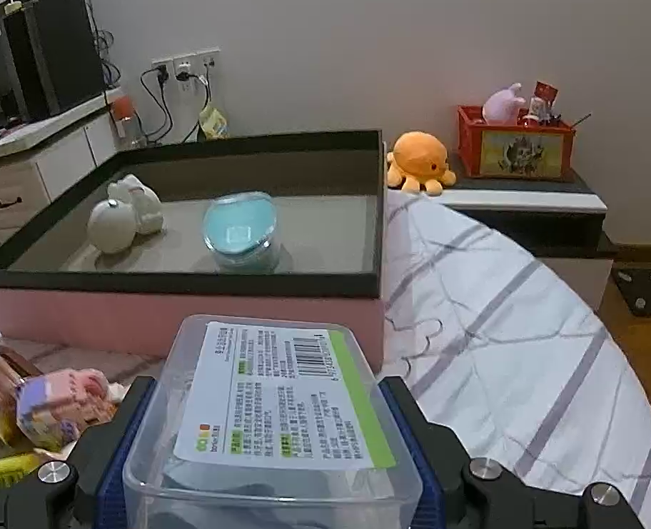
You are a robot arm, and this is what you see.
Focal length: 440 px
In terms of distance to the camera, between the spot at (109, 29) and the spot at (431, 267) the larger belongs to the spot at (109, 29).
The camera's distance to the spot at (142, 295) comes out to 21.9cm.
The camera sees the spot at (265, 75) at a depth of 126.9cm.
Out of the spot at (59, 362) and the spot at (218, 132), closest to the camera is the spot at (59, 362).
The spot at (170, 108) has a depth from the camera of 133.5cm.
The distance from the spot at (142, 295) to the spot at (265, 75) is 121.4cm.
